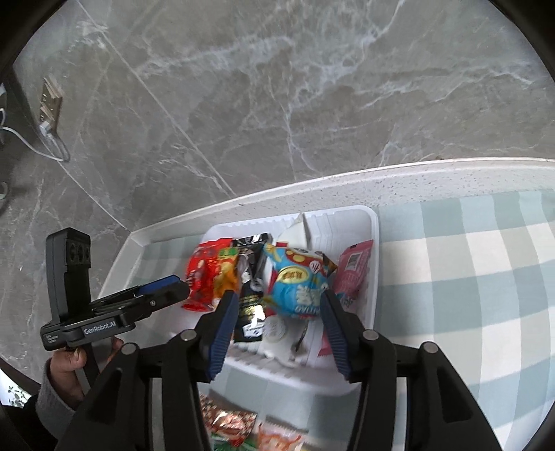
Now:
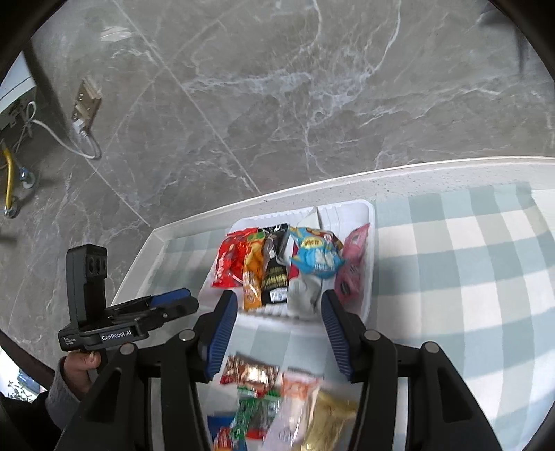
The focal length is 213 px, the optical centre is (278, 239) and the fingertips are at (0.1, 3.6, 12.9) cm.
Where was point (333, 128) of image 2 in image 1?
[324, 112]
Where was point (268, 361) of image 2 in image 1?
[244, 405]
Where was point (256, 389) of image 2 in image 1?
[230, 437]
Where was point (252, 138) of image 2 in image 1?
[219, 129]
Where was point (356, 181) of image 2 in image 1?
[354, 181]
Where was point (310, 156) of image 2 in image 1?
[295, 149]
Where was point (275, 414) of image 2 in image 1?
out of view
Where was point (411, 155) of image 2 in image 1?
[427, 149]
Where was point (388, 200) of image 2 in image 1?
[395, 205]
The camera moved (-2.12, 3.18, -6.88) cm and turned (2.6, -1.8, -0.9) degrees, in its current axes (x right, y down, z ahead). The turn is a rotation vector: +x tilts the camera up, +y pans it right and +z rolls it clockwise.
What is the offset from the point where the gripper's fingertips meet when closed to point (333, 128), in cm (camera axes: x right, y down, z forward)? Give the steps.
Match in image 1: (324, 112)
Lens distortion: too large to triangulate
Depth by eye ≈ 25.0 cm
Right of the camera ≈ 7.4 cm
Down from the camera ≈ -14.8 cm
From the fingertips = (right, down, depth) − fingertips = (7.4, -14.8, 25.0) − (0.1, 3.6, 12.9) = (7.3, -18.4, 12.1) cm
If I closed now, would that point be between the fingertips? no
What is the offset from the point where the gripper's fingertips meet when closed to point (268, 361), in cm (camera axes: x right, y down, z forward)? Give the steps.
Match in image 1: (244, 405)
Lens distortion: too large to triangulate
Depth by eye ≈ 24.1 cm
Right of the camera ≈ -1.3 cm
Down from the camera ≈ 15.6 cm
From the fingertips = (right, down, depth) − fingertips = (-1.3, 15.6, 24.1) − (0.1, 3.6, 12.9) = (-1.4, 12.0, 11.2) cm
If I closed now, would that point be between the fingertips? no
